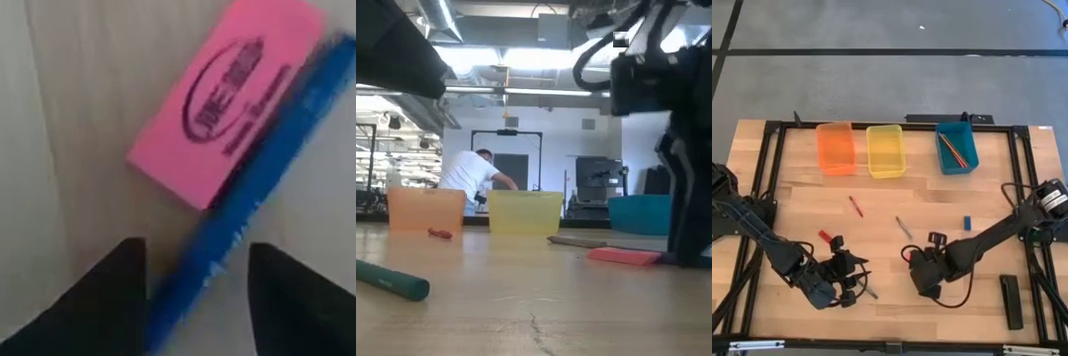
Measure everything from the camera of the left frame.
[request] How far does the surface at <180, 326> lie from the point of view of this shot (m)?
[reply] approximately 0.113 metres
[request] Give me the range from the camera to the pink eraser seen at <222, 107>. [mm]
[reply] approximately 107 millimetres
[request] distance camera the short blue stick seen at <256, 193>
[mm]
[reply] approximately 107 millimetres
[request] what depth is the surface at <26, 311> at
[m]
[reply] approximately 0.108 metres
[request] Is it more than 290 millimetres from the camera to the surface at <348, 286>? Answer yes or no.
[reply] no
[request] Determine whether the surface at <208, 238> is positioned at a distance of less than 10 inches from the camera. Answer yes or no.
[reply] yes
